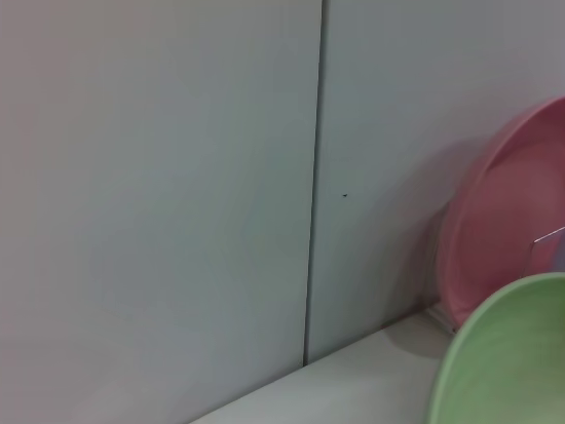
Prompt: How much farther from the camera is the surface at x=458, y=295 than the wall near x=142, y=178? A rough figure will do.
Response: About 5 inches

